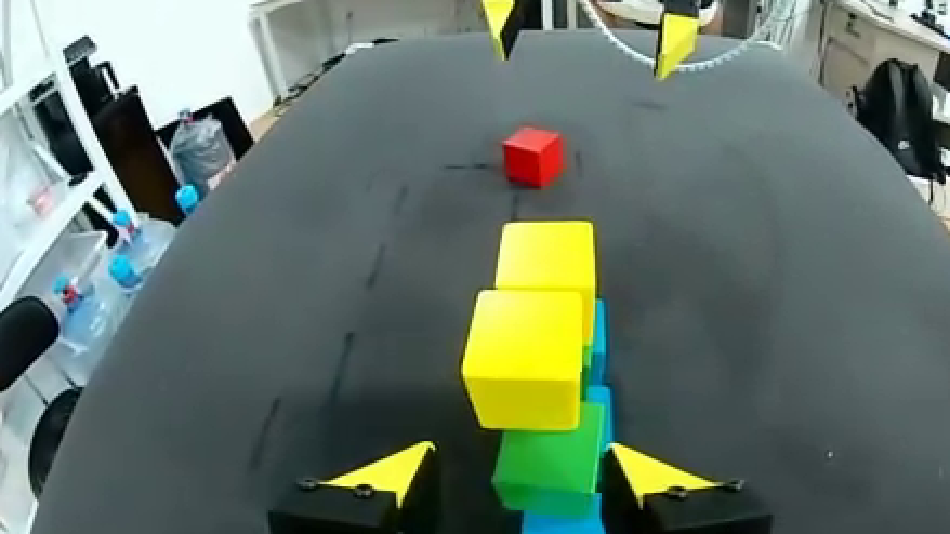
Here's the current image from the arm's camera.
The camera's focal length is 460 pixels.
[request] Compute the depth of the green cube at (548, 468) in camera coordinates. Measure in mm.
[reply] 123 mm
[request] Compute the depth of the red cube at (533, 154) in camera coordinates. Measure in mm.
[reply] 304 mm
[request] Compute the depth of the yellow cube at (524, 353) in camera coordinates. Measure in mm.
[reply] 116 mm
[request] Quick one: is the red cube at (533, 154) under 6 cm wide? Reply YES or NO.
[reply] YES
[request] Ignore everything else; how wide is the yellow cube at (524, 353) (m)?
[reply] 0.030 m
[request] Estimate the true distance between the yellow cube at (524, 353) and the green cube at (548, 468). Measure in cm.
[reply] 3.7 cm
